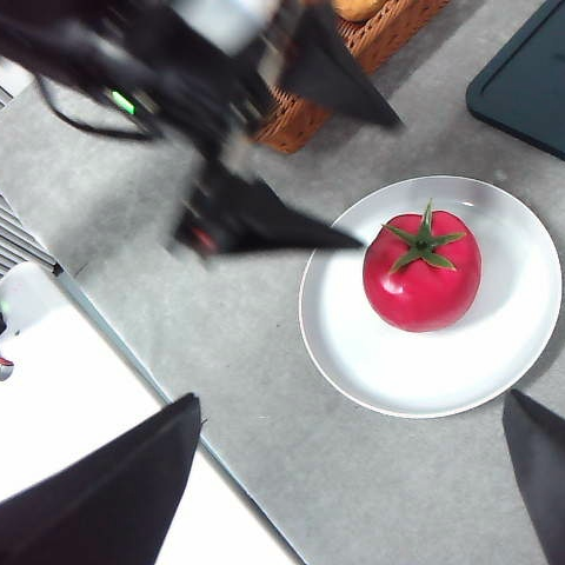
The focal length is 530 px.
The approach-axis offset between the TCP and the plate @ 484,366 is 201 millimetres.
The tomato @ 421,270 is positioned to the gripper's right.
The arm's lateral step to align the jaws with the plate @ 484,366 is 87 millimetres to the right.
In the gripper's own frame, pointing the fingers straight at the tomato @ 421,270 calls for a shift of 43 millimetres to the right and 40 millimetres down.
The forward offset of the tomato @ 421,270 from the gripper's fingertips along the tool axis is 202 millimetres.
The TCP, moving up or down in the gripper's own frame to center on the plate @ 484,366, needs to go 107 millimetres down.
